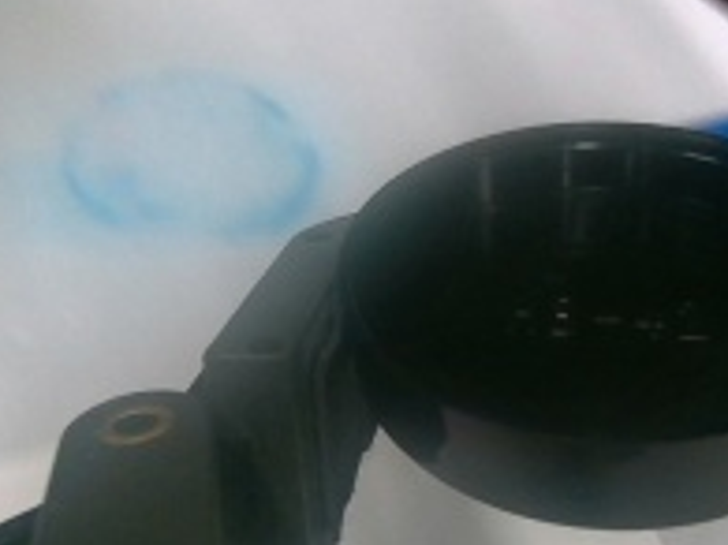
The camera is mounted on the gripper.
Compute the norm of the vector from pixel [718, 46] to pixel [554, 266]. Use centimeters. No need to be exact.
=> About 17 centimeters.
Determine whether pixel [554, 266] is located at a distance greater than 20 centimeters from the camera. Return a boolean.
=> False
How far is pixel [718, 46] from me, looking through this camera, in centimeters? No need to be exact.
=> About 22 centimeters.
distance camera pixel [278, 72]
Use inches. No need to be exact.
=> About 7 inches.
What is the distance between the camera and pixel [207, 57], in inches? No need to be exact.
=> About 7 inches.
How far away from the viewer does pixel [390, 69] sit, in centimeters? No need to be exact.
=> About 19 centimeters.
